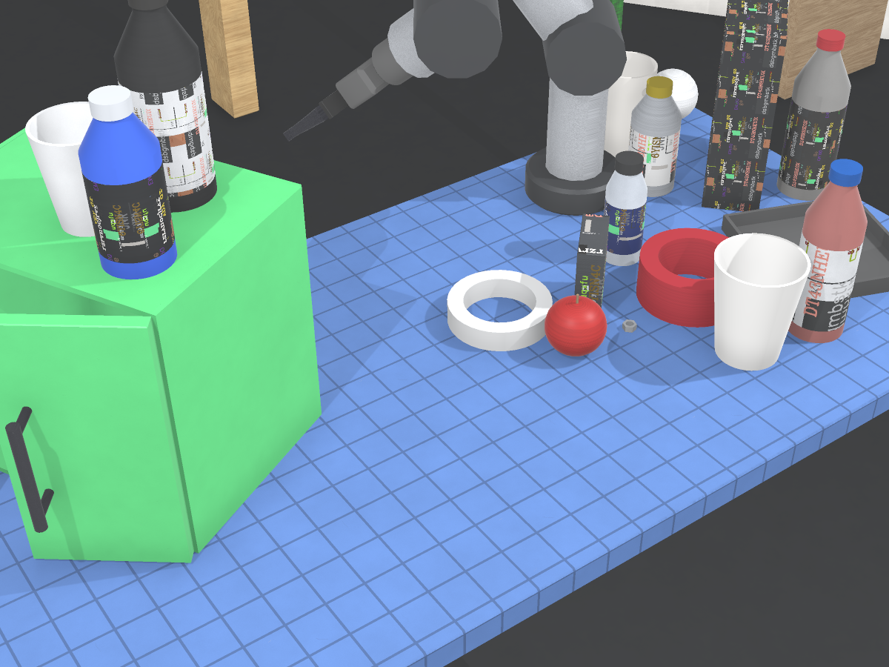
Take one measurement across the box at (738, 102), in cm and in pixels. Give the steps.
Real size: about 6.5 cm
Opposite edges: (715, 99), (775, 107)
Size in the image = sqrt((775 - 715)^2 + (107 - 99)^2) = 61 px
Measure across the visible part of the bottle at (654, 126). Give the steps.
Real size: about 14.4 cm
Opposite edges: (648, 196), (660, 76)
Size in the image = sqrt((660 - 648)^2 + (196 - 76)^2) = 121 px
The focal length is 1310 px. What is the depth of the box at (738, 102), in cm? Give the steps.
Distance from the camera = focal length * real size / size in the image = 1310 * 6.5 / 61 = 139.6 cm
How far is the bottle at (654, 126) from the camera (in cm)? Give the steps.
Distance from the camera = focal length * real size / size in the image = 1310 * 14.4 / 121 = 155.9 cm
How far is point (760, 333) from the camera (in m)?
1.273
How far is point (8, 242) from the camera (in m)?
1.044
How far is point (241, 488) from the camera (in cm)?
115.9
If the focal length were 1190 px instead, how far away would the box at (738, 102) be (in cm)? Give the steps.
Distance from the camera = focal length * real size / size in the image = 1190 * 6.5 / 61 = 126.8 cm
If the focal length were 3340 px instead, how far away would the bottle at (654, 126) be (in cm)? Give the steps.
Distance from the camera = focal length * real size / size in the image = 3340 * 14.4 / 121 = 397.5 cm
